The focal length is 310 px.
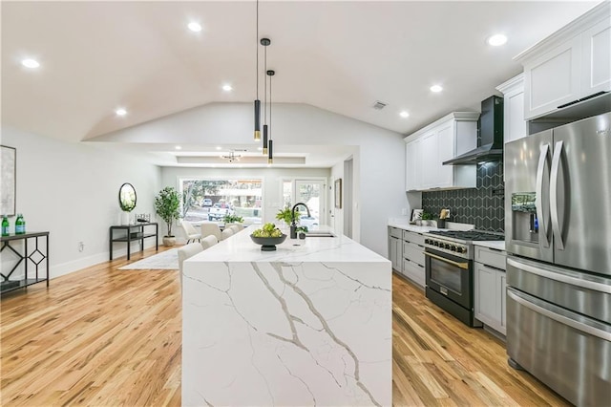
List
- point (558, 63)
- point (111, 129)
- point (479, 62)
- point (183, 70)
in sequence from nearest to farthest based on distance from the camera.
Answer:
point (558, 63), point (479, 62), point (183, 70), point (111, 129)

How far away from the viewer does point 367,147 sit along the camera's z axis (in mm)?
5453

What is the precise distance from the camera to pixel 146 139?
17.2ft

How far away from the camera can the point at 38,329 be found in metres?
3.00

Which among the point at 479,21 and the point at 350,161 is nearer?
the point at 479,21

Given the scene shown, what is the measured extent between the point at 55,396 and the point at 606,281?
3.26 metres

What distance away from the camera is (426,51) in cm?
315

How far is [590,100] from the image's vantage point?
1960mm

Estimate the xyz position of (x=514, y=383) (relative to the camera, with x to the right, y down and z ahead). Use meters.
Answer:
(1.40, 1.21, 2.10)

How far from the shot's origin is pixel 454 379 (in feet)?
7.05

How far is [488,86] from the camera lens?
11.3ft

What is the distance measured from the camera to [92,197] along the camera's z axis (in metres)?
6.07

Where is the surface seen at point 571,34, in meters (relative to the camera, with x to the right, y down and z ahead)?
(1.73, -1.10, 2.04)

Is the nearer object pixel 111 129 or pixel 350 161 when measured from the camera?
pixel 111 129

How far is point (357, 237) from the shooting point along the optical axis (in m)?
5.56

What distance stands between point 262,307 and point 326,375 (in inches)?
21.4

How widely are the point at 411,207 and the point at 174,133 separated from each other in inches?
169

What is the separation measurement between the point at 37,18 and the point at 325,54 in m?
2.71

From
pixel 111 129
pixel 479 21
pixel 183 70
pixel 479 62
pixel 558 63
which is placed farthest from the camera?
pixel 111 129

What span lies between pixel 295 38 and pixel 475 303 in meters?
3.26

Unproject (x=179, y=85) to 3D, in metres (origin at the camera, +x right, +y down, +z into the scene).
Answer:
(-1.78, -1.66, 4.40)

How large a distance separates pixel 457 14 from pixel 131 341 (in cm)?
394

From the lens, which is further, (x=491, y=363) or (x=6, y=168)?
(x=6, y=168)
